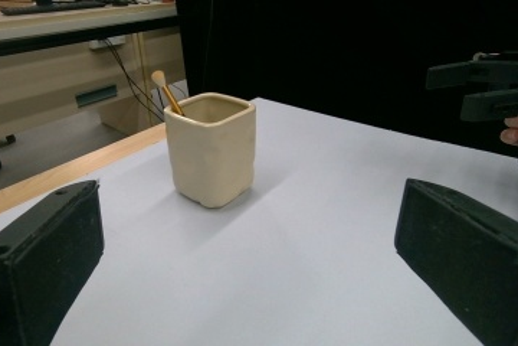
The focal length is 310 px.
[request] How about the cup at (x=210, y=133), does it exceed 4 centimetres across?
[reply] yes
